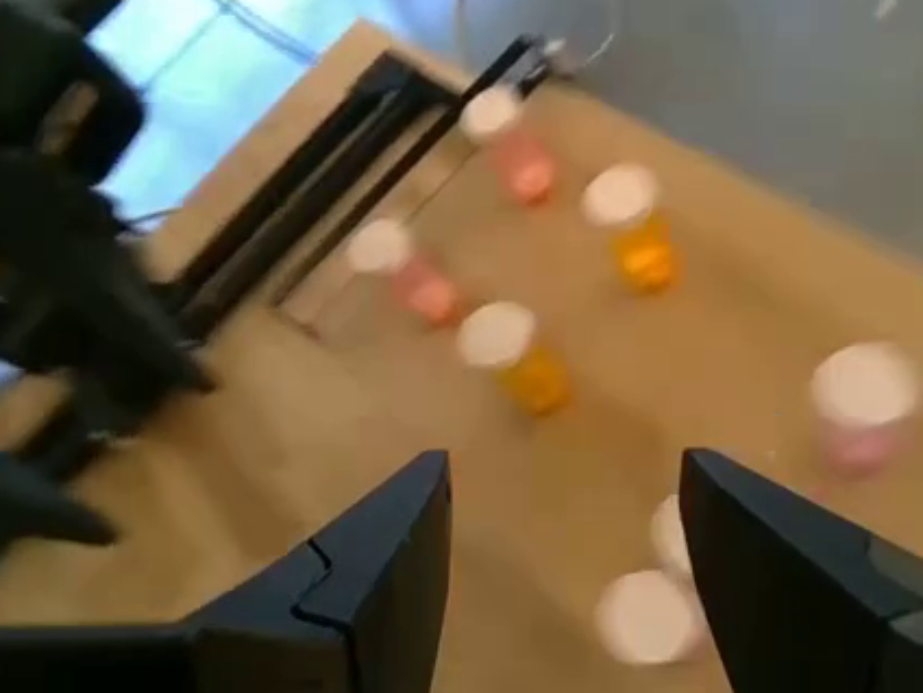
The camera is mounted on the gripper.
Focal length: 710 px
**whats the distance to the pink bottle at (493,114) from the gripper fingers
Use mm. Just the number.**
245

**How far forward must the end effector still travel before its fingertips draw level with the white cap at (867,391) in mm? Just the number.**
97

**left or right of the gripper, the white cap at (867,391)?**
right

